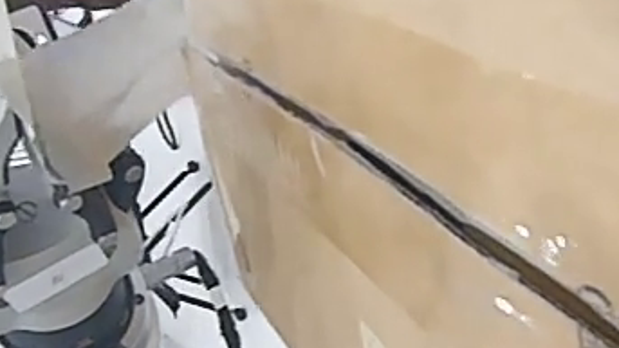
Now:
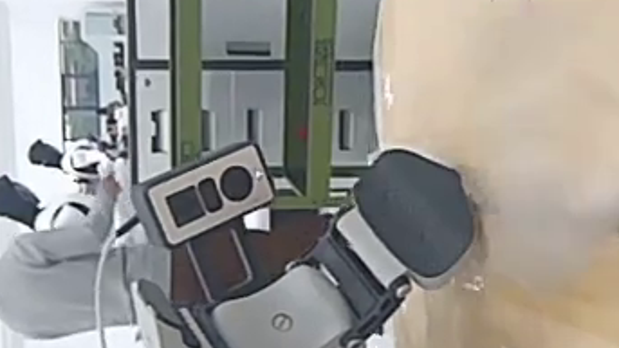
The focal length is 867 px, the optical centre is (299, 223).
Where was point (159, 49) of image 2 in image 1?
out of view
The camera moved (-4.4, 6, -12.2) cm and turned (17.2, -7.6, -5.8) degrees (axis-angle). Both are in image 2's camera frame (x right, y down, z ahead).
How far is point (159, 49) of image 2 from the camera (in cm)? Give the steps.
Same point in image 1: out of view, so can't triangulate
Depth by eye ≈ 224.1 cm
